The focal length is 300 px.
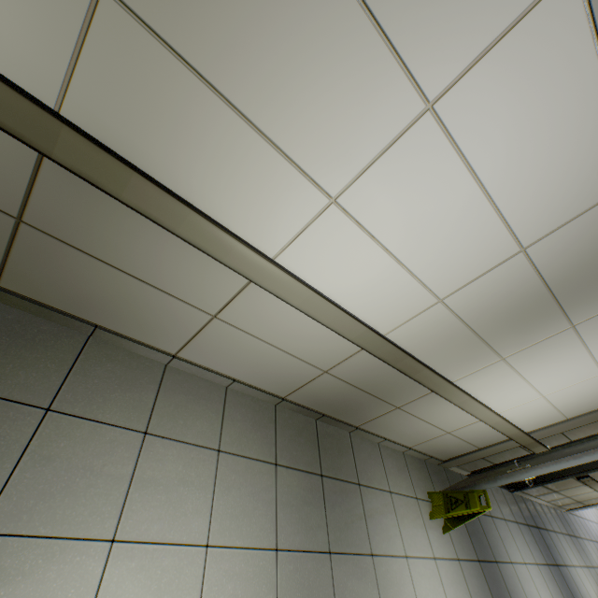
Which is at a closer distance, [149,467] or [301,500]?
[149,467]

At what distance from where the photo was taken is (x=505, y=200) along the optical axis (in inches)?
56.2

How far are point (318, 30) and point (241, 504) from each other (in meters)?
2.42

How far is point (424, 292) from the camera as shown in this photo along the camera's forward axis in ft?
5.97

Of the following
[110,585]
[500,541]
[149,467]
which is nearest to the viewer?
[110,585]

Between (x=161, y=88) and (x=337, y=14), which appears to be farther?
(x=161, y=88)

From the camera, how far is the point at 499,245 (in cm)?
161

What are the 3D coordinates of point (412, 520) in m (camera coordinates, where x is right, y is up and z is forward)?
(1.14, -2.23, 3.01)

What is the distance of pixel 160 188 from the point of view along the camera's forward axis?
1.24 m

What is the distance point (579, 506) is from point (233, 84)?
34.1 ft

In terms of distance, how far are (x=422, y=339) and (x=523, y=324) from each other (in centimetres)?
70

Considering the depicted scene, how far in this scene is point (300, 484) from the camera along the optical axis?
7.61ft

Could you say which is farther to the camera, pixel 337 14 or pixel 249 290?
pixel 249 290

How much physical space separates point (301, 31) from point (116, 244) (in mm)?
1185

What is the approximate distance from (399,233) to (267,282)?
0.73m

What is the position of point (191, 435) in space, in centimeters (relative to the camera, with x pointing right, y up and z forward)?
(-70, -89, 194)

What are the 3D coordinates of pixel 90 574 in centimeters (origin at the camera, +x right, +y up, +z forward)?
(-90, -119, 129)

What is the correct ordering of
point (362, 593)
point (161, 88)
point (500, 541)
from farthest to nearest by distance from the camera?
point (500, 541), point (362, 593), point (161, 88)

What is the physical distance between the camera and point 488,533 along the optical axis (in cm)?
394

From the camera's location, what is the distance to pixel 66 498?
4.52 feet

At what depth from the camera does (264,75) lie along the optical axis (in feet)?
3.41

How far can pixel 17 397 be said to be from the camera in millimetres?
1460

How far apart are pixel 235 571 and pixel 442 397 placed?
2.01m
